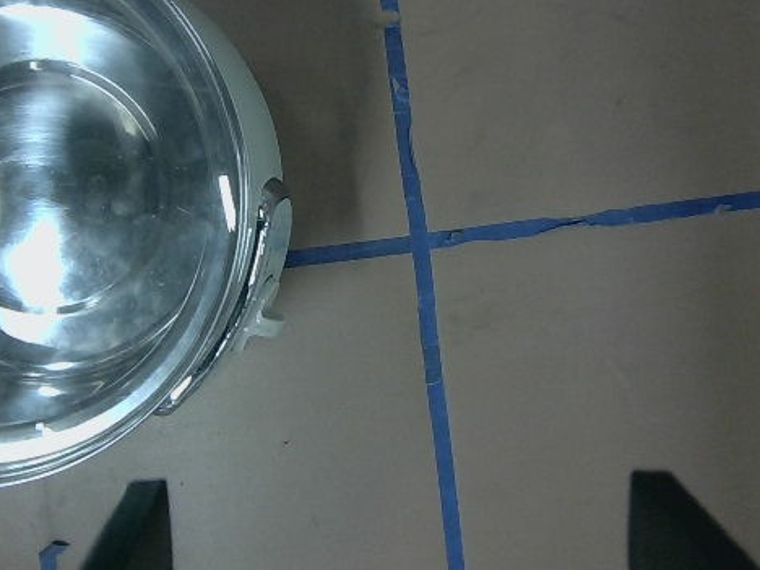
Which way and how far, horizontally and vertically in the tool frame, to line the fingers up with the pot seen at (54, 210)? left: 14.0 cm and up: 4.2 cm
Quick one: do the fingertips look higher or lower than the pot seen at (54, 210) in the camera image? lower
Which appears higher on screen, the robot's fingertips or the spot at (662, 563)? the robot's fingertips
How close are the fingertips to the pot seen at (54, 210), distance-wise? roughly 23.5 cm
